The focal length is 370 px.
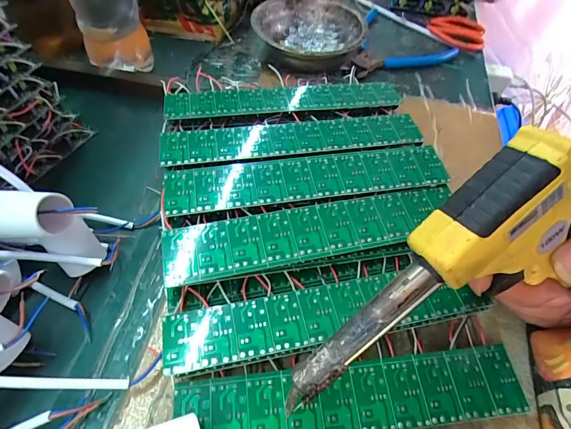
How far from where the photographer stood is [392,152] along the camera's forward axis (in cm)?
27.9

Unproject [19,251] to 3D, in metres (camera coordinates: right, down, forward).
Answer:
(-0.166, 0.023, 0.230)

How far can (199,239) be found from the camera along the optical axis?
230 mm

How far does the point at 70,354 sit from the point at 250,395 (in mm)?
119

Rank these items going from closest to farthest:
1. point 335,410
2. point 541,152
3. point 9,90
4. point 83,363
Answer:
point 541,152 → point 335,410 → point 83,363 → point 9,90

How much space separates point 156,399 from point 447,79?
0.443 meters

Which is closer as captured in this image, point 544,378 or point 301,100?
point 544,378

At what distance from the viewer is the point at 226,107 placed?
30.1 cm

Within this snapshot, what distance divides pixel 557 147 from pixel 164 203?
0.703 feet

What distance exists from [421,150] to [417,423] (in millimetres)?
187

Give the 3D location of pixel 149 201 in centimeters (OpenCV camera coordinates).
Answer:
(-11.1, -1.0, 29.9)

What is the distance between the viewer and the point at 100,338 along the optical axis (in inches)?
9.38

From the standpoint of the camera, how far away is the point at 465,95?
414 mm

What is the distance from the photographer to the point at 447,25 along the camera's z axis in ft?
1.636

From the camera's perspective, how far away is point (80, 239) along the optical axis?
9.71 inches

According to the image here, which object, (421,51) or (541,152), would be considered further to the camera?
(421,51)

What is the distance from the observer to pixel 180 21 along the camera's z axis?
428 millimetres

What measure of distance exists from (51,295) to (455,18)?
1.867 feet

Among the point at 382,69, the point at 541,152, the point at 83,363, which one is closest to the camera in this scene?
the point at 541,152

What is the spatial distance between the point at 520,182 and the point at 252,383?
0.173 meters

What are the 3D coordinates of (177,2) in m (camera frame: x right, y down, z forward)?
(-0.120, -0.235, 0.408)

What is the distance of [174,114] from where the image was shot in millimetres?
289

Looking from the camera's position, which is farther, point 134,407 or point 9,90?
point 9,90
